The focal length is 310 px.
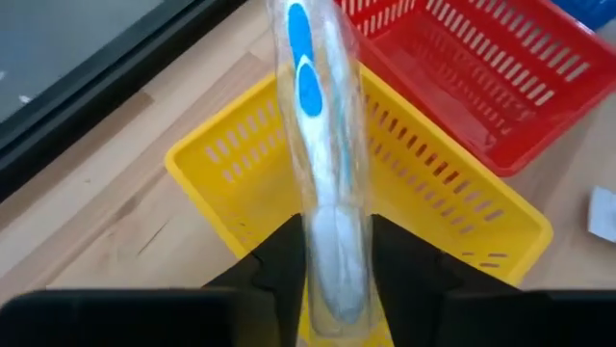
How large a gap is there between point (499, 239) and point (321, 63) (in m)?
0.13

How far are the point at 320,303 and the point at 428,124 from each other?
0.352 ft

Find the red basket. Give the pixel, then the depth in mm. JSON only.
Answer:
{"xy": [462, 72], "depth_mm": 237}

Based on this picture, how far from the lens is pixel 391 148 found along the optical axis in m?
0.19

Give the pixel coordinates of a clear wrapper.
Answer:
(322,116)

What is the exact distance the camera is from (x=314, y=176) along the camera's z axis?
3.99 inches

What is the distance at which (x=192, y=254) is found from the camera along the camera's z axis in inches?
7.48

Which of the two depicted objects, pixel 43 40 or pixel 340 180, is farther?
pixel 43 40

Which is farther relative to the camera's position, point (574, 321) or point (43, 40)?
point (43, 40)

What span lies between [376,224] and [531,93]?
19.9 cm

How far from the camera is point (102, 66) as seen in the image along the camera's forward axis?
0.722ft

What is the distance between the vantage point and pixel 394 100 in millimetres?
163

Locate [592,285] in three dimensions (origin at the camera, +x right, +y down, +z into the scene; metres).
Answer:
(0.170, 0.066, 0.186)

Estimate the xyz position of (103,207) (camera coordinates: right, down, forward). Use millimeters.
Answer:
(-134, 20, 200)

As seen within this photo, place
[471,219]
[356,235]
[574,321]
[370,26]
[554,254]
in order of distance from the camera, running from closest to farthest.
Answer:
[574,321], [356,235], [471,219], [554,254], [370,26]

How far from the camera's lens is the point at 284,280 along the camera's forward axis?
0.07 metres

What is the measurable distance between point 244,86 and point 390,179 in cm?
12.7

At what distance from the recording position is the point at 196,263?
18.8 centimetres

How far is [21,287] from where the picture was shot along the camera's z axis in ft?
0.60
